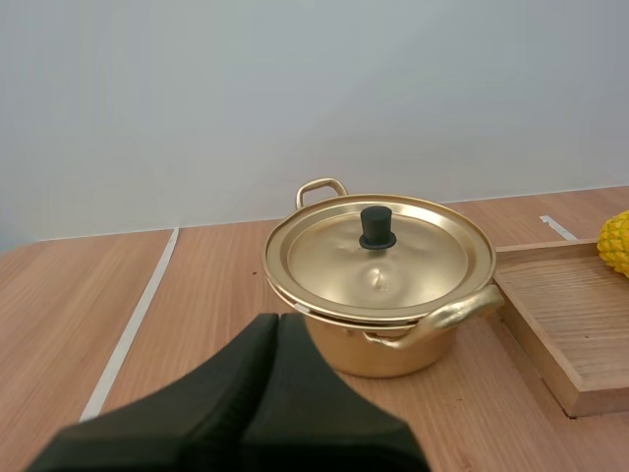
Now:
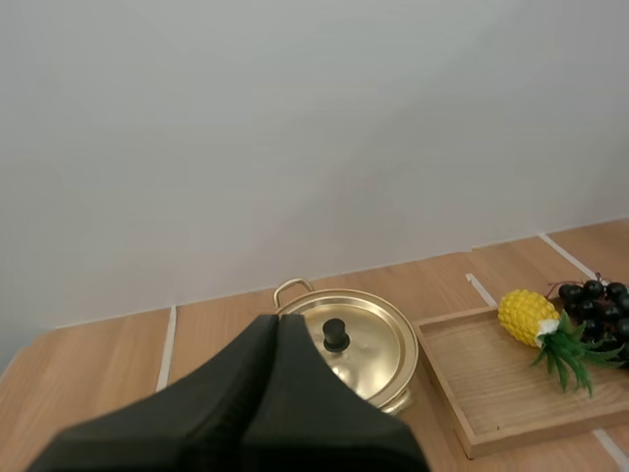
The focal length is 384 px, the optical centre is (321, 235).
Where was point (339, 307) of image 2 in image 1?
hidden
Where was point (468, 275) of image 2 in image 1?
[543, 217]
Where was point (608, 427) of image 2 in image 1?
out of view
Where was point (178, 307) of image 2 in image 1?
[181, 229]
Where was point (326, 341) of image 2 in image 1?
[364, 237]
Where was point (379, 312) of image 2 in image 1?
[438, 220]
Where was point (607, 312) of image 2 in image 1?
out of view
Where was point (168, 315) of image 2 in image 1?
[169, 235]
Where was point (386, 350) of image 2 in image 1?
[448, 257]
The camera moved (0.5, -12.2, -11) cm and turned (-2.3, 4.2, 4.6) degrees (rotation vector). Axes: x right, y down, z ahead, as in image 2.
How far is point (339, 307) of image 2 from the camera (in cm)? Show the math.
Same point in image 1: hidden, so can't triangulate
Estimated depth ≈ 45.6 cm
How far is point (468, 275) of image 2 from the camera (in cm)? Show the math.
Same point in image 1: (543, 217)
Lens distortion: small
Without the rotation = (543, 217) rotated by (2.3, -4.2, -4.6) degrees = (505, 186)
Parallax in y = 186 - 275 = -89 px
Pixels from centre = 186 - 235 = -49 px
Depth = (focal length * move down - pixels from centre * move ahead) / parallax = (384 * (-12.2) - (-49) * (-11)) / (-89) = (-4684.8 - 539) / (-89) = -5223.8 / (-89) = 58.7 cm
